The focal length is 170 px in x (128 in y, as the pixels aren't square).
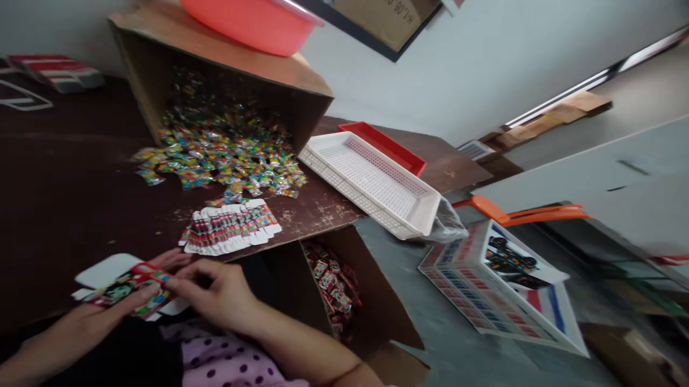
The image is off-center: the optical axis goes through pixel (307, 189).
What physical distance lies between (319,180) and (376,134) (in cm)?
80.6

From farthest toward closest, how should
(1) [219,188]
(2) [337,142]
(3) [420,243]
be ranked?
(3) [420,243] → (2) [337,142] → (1) [219,188]

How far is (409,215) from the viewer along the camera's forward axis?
2.207 ft

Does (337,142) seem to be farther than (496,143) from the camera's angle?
No

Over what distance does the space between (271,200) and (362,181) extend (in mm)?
437

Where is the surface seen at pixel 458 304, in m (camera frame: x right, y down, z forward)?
(1.095, 1.101, 1.212)

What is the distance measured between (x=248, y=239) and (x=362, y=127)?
116.9 centimetres

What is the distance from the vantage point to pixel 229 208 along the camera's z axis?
41.8 centimetres

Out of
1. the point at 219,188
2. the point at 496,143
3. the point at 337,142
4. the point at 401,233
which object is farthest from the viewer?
the point at 496,143

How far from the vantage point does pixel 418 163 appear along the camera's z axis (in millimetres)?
1071

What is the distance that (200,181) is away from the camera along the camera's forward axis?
1.436 feet

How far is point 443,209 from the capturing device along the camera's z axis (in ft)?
4.559

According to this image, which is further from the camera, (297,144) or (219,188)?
(297,144)

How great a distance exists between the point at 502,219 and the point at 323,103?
7.310 ft

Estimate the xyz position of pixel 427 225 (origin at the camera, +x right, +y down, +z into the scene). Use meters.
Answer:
(0.406, 0.157, 0.569)

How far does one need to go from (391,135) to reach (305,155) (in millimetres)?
1209

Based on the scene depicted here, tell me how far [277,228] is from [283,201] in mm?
114

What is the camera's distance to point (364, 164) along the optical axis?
86.0 cm

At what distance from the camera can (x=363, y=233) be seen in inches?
57.40

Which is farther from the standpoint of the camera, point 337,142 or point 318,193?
point 337,142

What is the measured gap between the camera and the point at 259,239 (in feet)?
1.321

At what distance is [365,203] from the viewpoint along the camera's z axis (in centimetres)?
60.0

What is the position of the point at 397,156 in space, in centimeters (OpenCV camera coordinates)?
(58.1, -30.1, 108.9)
